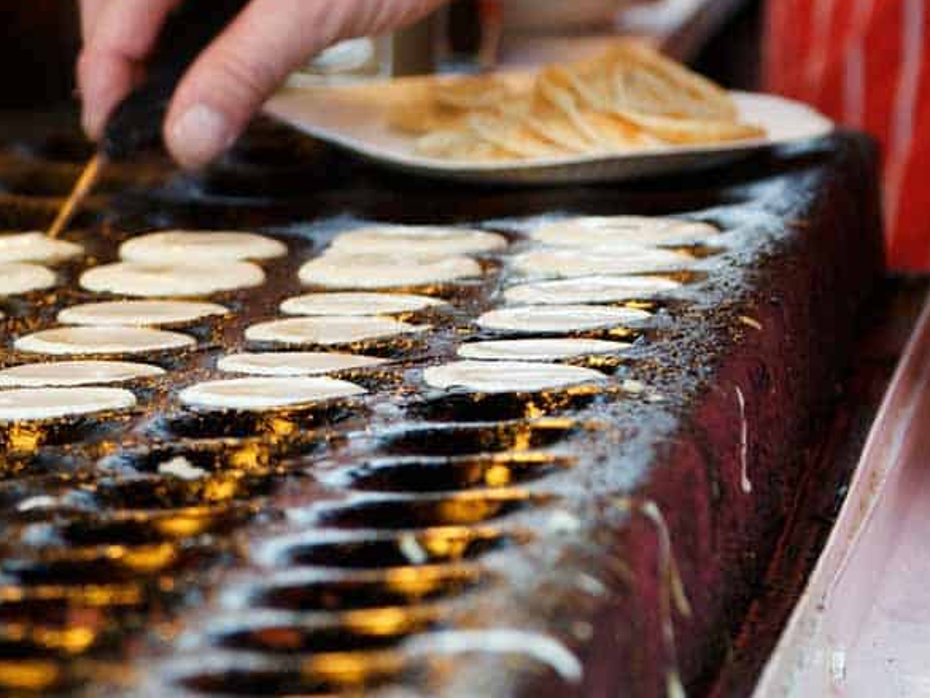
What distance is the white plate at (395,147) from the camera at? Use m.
Its depth is about 1.459 m.
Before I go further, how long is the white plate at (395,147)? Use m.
It's 0.201 m long.
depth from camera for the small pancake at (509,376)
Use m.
Maybe 1.175 m.
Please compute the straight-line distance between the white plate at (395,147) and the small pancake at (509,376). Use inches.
Looks like 11.4 in.
